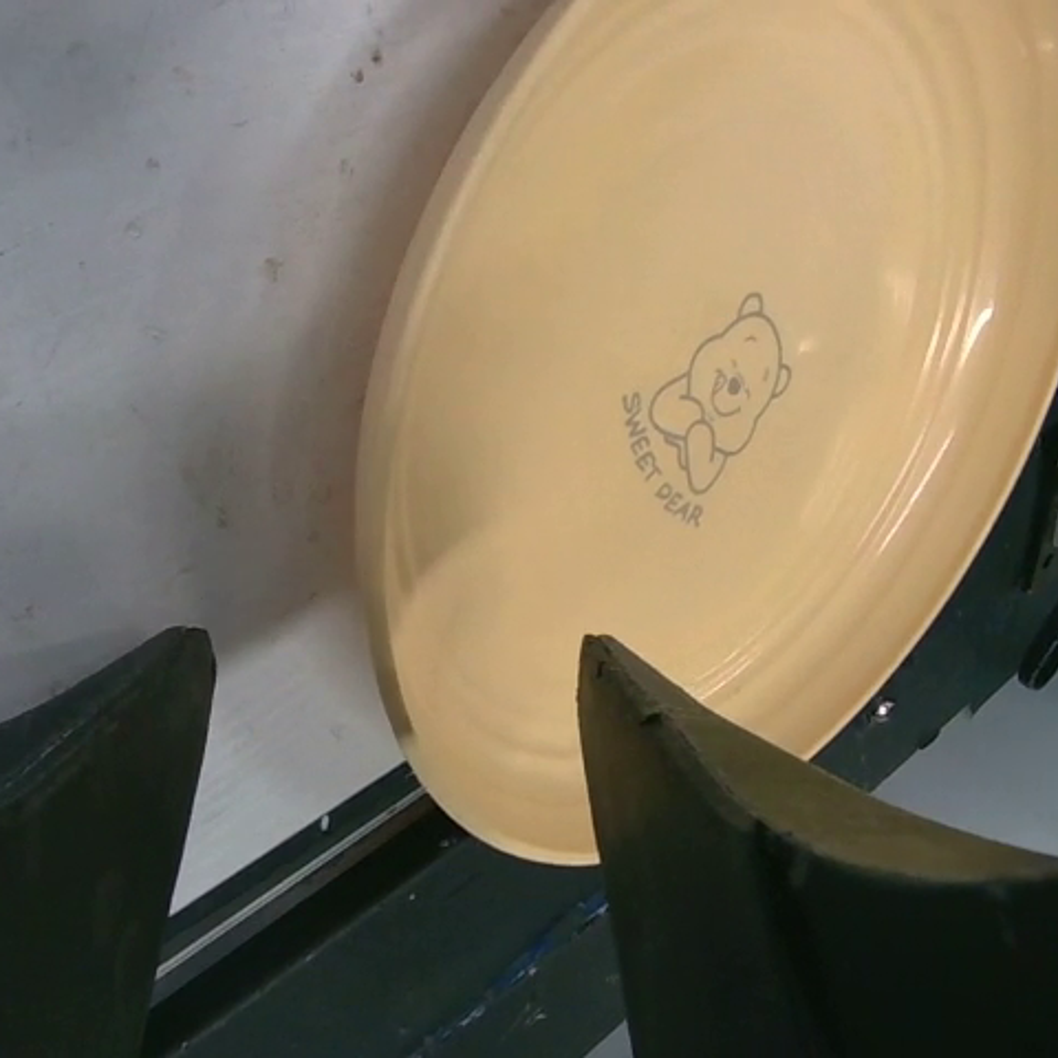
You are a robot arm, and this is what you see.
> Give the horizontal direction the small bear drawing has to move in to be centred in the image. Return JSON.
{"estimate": "left"}
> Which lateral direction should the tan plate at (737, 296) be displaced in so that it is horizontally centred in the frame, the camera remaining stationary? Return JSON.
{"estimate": "left"}
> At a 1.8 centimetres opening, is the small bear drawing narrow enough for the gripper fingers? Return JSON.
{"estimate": false}
